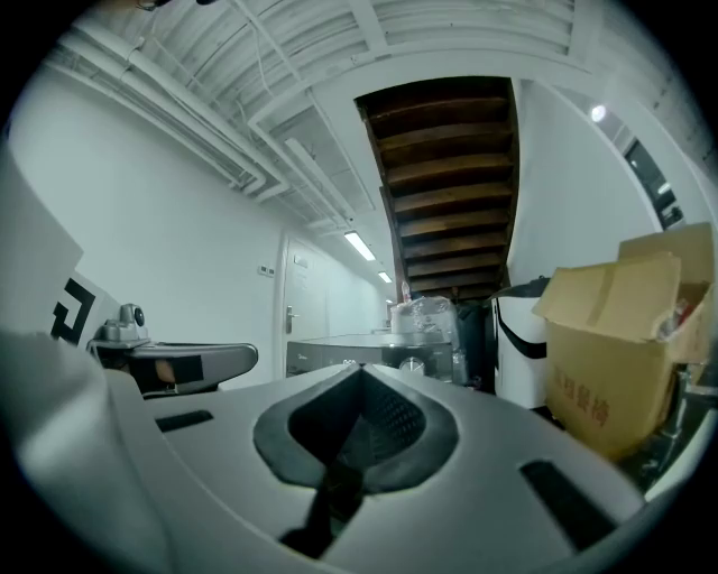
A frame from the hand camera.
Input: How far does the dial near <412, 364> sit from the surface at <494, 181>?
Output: 1.80 metres
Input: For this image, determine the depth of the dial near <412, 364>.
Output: 0.39 metres
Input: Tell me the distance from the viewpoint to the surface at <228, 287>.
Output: 1.27 metres
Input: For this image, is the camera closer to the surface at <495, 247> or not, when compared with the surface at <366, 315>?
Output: yes
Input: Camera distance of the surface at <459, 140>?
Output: 1.00 metres
